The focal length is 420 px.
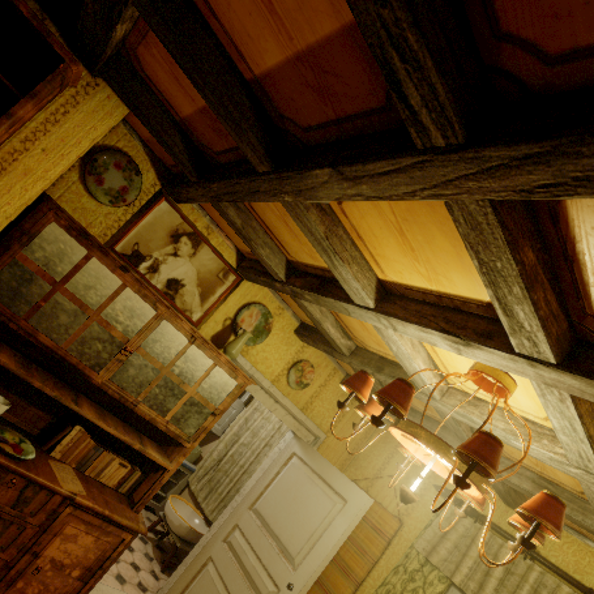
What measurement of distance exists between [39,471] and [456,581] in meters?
3.06

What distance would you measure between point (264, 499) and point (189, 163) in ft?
9.98

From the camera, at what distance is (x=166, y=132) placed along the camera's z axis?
2.21 meters

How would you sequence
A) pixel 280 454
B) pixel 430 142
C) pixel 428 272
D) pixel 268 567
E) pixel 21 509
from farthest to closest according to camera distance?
pixel 280 454 → pixel 268 567 → pixel 21 509 → pixel 428 272 → pixel 430 142

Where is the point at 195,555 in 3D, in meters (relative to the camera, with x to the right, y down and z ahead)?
(-0.99, 2.50, 3.84)

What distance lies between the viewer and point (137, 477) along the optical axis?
2.98 meters

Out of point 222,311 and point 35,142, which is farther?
point 222,311

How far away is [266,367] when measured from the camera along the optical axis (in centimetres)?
376

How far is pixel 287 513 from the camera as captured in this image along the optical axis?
356cm

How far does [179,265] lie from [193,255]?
14cm

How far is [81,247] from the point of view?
235cm

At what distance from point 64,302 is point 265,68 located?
5.69 feet

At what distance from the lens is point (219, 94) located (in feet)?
4.90

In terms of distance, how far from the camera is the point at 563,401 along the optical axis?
5.03 feet

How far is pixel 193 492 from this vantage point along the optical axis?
18.0 feet

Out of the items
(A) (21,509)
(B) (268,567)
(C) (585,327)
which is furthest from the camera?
(B) (268,567)

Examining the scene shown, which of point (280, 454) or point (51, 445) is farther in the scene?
point (280, 454)

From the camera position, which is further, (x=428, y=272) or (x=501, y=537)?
(x=501, y=537)

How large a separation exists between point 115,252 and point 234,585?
2.88m

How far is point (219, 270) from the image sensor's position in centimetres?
333

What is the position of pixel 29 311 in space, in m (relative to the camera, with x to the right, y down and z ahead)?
(-1.50, 0.08, 2.26)

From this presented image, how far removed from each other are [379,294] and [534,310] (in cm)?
88

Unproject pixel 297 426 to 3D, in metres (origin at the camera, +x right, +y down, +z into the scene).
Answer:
(-0.01, 1.28, 4.03)
